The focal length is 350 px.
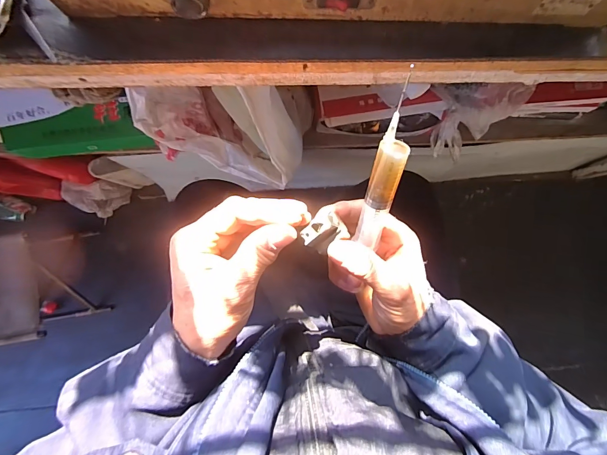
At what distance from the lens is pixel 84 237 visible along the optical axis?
1.034 meters

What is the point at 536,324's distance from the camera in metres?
1.102

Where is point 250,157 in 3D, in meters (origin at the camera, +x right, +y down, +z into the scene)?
(-0.080, -0.108, 0.555)

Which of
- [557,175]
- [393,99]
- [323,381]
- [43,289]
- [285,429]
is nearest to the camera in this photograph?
[285,429]

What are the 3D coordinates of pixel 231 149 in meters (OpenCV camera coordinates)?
(-0.107, -0.118, 0.547)

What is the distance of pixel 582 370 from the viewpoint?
3.344ft

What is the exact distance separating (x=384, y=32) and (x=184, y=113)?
0.369 m

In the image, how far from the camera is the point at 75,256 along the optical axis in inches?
39.19

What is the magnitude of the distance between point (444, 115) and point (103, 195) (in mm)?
887

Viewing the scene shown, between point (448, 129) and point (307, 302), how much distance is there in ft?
1.467

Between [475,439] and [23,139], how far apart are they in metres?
0.704

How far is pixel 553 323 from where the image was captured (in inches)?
42.56

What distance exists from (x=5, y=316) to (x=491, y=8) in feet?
3.376

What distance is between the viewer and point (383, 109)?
618 mm

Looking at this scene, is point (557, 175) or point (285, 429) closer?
point (285, 429)

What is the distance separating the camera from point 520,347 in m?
1.116

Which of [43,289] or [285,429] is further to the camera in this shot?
[43,289]

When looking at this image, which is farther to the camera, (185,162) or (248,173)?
(185,162)

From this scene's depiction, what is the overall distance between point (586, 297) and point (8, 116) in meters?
1.475

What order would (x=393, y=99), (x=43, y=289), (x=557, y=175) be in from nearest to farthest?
(x=393, y=99)
(x=43, y=289)
(x=557, y=175)

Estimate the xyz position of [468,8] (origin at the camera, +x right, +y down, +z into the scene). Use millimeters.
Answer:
(132, -174, 274)

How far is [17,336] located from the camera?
778 mm

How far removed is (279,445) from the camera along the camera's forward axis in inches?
8.30
